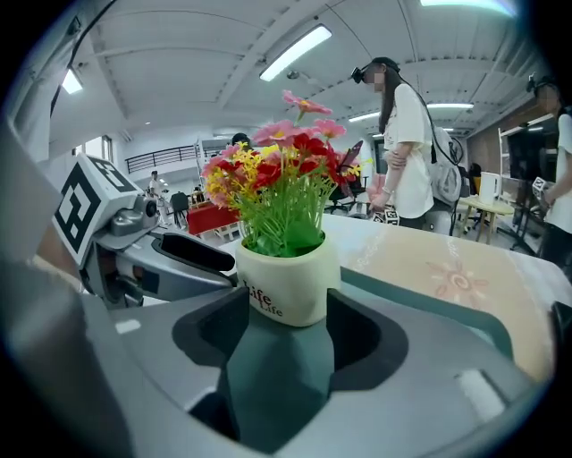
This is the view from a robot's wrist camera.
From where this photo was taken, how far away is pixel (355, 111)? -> It's roughly 325.7 cm from the lens.
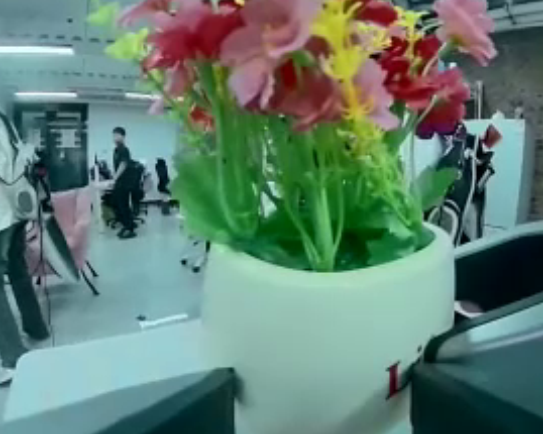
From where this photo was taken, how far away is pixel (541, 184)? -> It's roughly 208.0 cm from the lens.
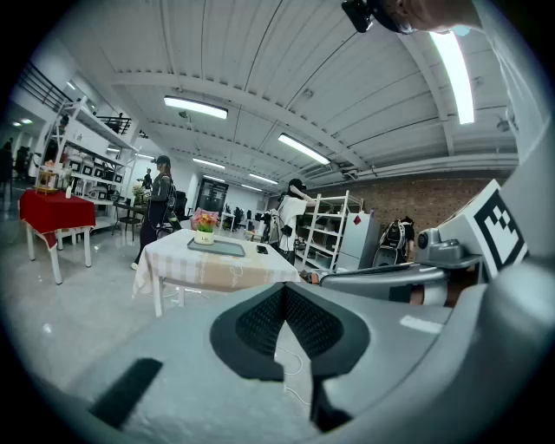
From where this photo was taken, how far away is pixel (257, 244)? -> It's roughly 119.9 cm from the lens.
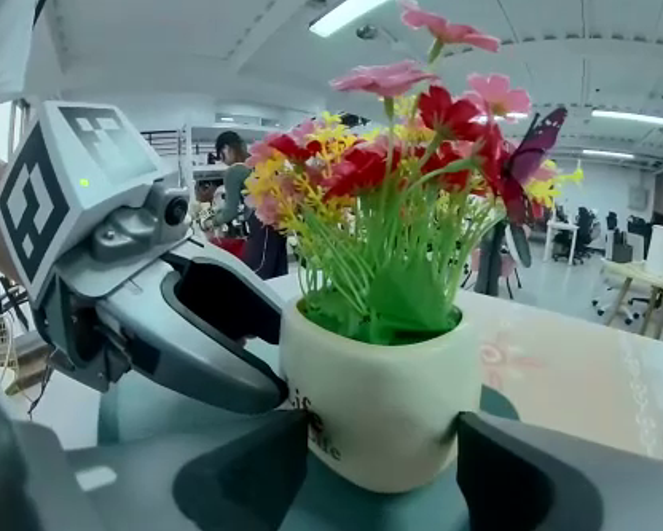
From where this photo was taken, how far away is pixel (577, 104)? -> It's roughly 233.8 cm from the lens.
